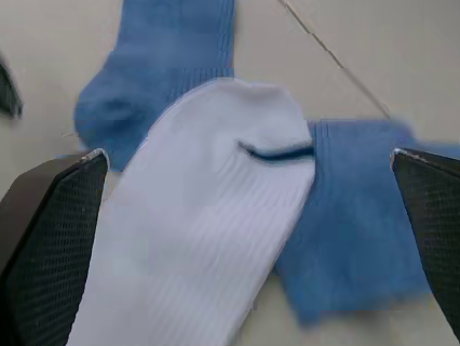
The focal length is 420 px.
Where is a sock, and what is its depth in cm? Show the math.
Location: (199, 216)
Edge pixels: (107, 201), (263, 282)
Size in pixels = sqrt((263 - 107)^2 + (282 - 201)^2) = 176 px
True size ≈ 7.9 cm
Distance = focal length * true size / size in pixels = 420 * 7.9 / 176 = 18.9 cm
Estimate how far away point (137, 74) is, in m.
0.238
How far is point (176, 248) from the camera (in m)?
0.188
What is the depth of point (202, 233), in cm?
19.2
